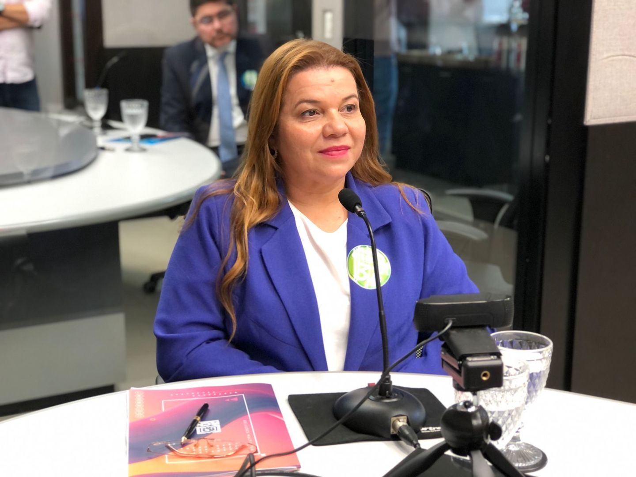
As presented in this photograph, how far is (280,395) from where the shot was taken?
116cm

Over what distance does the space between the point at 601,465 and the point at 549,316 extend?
156cm

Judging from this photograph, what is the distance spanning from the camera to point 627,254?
96.3 inches

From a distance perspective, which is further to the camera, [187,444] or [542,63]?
[542,63]

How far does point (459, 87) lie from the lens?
271cm

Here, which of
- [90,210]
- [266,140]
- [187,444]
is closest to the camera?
[187,444]

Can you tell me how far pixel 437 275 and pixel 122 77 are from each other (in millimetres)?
1479

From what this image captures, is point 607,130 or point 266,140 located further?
point 607,130

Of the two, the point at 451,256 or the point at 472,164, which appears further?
the point at 472,164

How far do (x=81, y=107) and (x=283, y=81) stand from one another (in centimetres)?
127

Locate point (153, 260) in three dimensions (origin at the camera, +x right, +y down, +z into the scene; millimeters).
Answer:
(-598, 81, 2764)

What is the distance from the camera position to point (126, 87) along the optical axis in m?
2.61

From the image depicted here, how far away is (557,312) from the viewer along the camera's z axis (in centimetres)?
249

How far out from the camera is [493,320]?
0.85m

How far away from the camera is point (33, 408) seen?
2.56m

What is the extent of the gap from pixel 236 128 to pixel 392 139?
58 cm

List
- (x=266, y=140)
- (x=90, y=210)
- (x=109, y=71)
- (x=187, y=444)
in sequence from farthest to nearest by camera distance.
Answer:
(x=109, y=71), (x=90, y=210), (x=266, y=140), (x=187, y=444)

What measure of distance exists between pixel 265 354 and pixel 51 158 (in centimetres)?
130

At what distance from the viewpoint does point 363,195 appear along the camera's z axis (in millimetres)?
1615

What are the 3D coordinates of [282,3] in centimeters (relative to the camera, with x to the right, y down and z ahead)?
(-13, -84, 271)

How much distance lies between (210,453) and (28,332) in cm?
164

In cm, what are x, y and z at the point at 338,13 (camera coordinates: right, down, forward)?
(7, -81, 275)

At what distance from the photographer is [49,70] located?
2.47 metres
